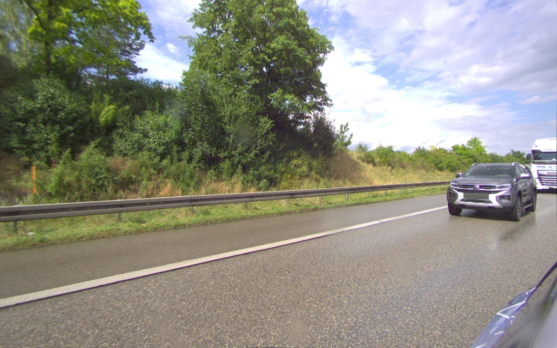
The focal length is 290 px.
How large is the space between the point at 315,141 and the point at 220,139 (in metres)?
9.59

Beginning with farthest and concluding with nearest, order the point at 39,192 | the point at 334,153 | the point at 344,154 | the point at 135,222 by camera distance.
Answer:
the point at 344,154, the point at 334,153, the point at 39,192, the point at 135,222

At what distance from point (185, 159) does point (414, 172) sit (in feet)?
103

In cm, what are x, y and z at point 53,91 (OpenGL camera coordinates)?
(-769, 264, -1000)

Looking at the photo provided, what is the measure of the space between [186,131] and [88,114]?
152 inches

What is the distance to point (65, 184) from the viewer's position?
8968mm

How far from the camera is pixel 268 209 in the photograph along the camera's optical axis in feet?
32.9

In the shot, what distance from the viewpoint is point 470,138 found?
2597 inches

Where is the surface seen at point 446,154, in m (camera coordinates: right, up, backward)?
(29.50, 2.68, -49.41)

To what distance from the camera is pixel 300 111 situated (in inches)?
656

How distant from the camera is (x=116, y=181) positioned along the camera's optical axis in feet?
33.3

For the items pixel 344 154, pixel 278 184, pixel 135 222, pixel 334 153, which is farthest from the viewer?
pixel 344 154

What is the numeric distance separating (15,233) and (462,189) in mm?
12140

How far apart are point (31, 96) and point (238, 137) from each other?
814 centimetres

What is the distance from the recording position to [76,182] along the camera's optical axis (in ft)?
30.1

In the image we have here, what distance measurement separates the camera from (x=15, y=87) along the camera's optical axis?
32.2 ft

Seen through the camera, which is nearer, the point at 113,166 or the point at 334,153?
the point at 113,166

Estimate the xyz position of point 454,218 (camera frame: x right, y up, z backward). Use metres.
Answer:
(5.61, -1.43, -9.00)

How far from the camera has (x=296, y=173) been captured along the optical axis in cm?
1670

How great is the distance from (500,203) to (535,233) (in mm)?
1957

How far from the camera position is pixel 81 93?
12.0m

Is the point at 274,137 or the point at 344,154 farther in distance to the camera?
the point at 344,154

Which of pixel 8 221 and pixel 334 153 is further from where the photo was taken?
pixel 334 153
